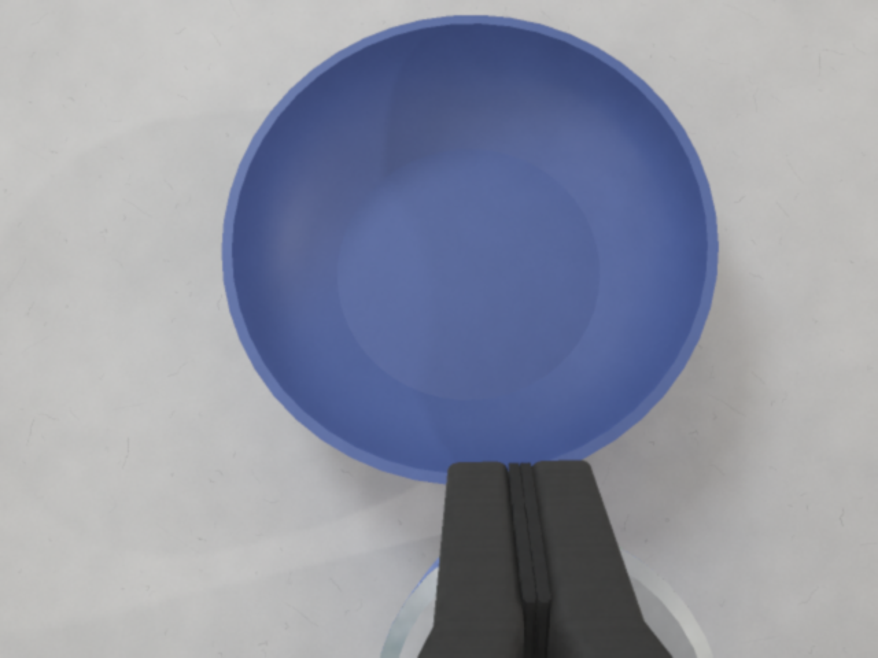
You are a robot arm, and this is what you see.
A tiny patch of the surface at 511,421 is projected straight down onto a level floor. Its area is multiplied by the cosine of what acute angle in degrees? approximately 34°
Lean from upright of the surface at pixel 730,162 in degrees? approximately 90°
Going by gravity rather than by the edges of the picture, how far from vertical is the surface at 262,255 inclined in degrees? approximately 30°
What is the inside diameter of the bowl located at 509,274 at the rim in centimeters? approximately 15.6 centimeters
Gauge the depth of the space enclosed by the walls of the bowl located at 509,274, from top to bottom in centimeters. approximately 4.0 centimeters
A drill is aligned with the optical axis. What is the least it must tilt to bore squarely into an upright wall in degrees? approximately 77°
